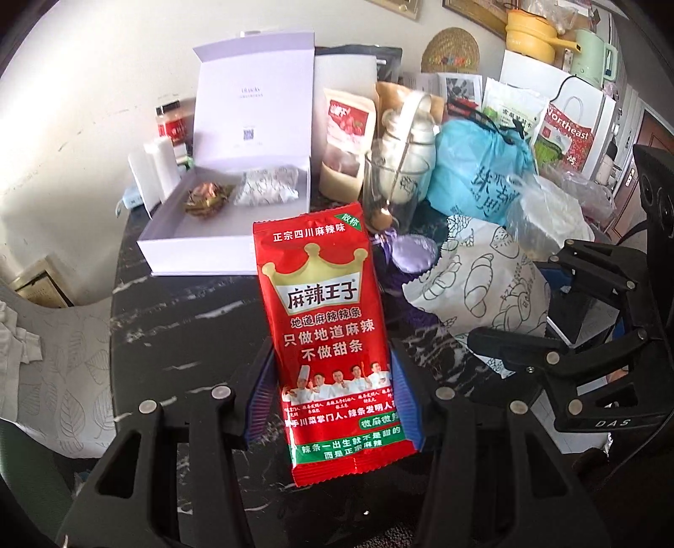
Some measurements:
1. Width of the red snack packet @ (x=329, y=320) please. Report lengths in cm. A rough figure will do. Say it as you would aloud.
five centimetres
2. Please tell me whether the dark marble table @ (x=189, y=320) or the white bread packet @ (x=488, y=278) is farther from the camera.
the dark marble table
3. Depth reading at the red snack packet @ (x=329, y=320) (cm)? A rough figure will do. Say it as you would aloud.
eleven centimetres
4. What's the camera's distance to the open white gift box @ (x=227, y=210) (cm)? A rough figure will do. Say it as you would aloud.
thirty-nine centimetres
